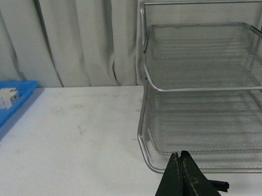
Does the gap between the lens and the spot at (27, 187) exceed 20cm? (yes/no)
Yes

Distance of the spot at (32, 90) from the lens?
70.2cm

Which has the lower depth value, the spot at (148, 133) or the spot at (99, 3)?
The spot at (148, 133)

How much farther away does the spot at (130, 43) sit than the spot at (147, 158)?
35.5cm

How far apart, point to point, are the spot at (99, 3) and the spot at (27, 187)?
44.7cm

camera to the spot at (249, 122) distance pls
51.7cm

